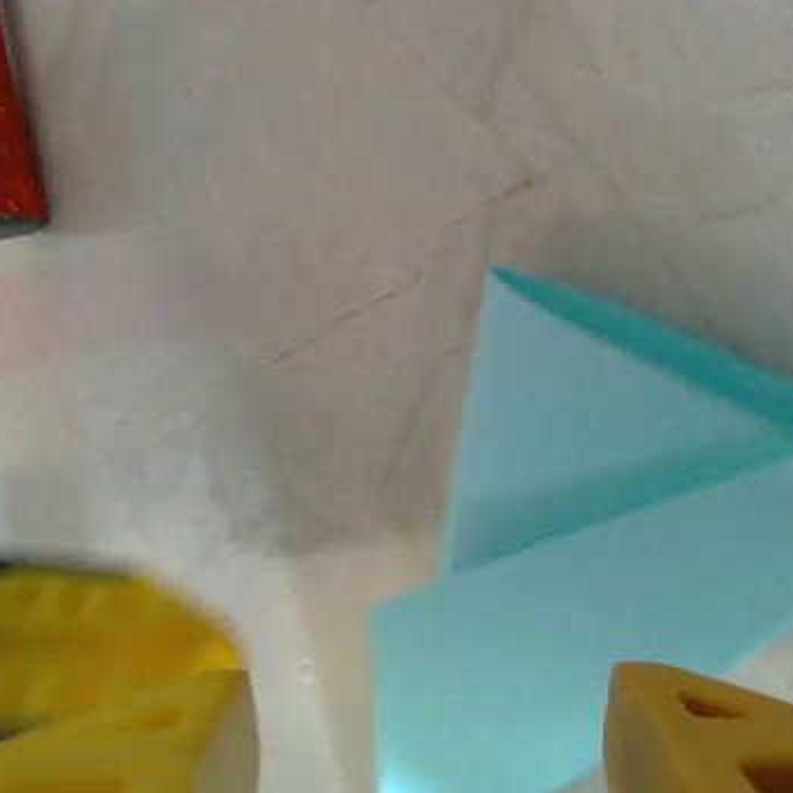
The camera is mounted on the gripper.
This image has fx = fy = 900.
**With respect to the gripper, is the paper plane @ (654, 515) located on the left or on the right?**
Right

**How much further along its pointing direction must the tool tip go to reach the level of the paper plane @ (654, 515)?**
Roughly 1.9 inches

